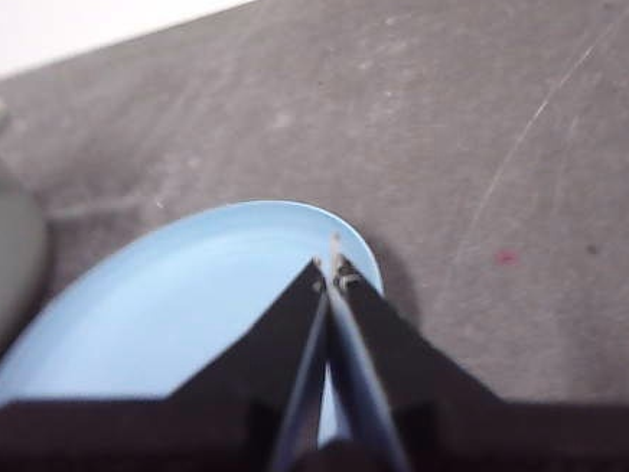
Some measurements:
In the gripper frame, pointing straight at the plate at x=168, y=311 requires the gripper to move down.
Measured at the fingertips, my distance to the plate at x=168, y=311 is 21.4cm.
